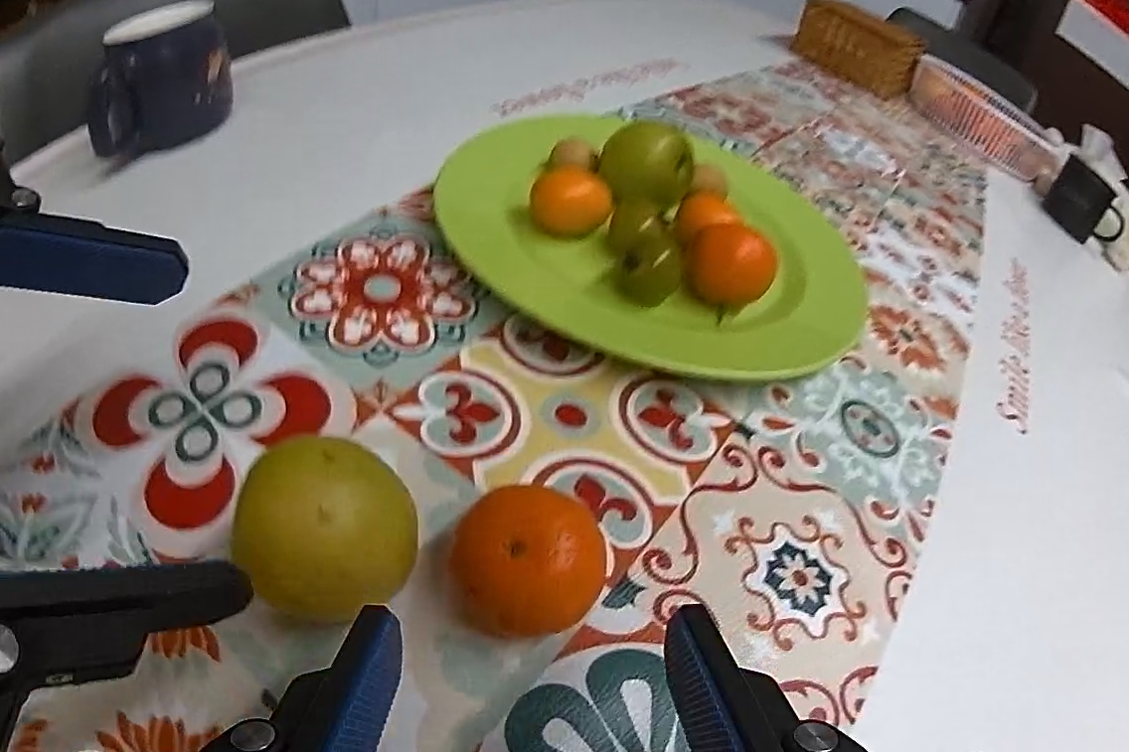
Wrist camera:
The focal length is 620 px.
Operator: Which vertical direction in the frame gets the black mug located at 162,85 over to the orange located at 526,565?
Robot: down
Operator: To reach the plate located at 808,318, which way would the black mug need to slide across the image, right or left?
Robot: right
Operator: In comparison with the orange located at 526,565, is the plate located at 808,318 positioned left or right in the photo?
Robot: right
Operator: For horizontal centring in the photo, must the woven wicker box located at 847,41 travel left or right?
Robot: left
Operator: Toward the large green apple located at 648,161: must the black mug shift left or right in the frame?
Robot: right
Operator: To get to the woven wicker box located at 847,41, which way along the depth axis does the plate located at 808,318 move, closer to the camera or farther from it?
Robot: farther
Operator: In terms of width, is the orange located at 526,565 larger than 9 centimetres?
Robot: no
